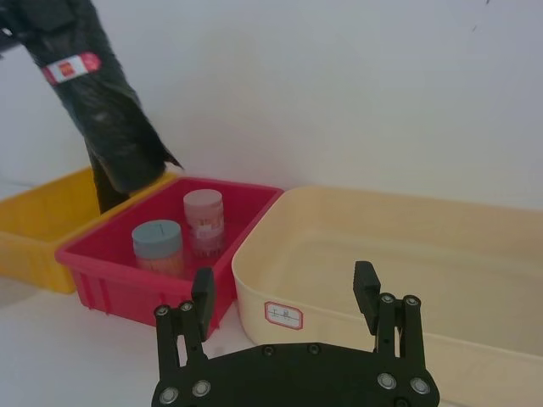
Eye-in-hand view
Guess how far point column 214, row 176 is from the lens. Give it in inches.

20.6 inches.

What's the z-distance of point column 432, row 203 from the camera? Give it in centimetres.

41.9 centimetres.

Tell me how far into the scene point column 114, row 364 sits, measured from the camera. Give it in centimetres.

29.8 centimetres.

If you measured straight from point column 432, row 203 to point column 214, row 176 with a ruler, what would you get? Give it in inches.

12.3 inches.

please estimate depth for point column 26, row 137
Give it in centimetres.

62.5 centimetres.

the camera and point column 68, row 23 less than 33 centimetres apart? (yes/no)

Yes.

